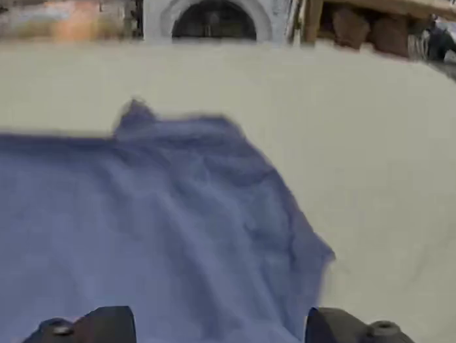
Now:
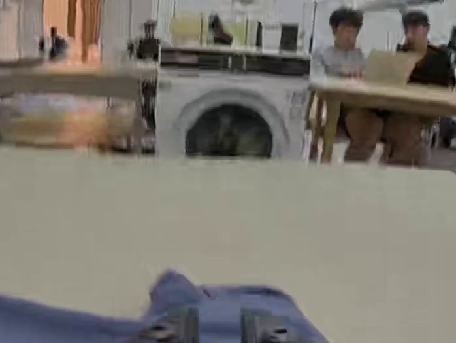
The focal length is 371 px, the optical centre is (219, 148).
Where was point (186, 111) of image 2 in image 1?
[173, 5]
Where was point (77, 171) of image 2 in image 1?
[64, 53]
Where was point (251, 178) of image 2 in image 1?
[229, 52]
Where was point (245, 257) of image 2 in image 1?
[207, 106]
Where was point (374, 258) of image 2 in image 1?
[327, 113]
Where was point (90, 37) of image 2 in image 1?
out of view
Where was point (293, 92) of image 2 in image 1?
out of view
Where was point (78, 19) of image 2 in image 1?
out of view
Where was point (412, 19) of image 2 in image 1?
out of view
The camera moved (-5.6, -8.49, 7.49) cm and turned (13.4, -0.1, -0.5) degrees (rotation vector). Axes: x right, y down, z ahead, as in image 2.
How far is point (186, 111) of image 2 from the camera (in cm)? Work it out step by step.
Match in image 1: (173, 5)
Lens distortion: too large to triangulate
Depth by eye: about 139.8 cm
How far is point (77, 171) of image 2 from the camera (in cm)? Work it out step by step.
Match in image 1: (64, 53)
Lens distortion: too large to triangulate
Depth by eye: about 80.6 cm
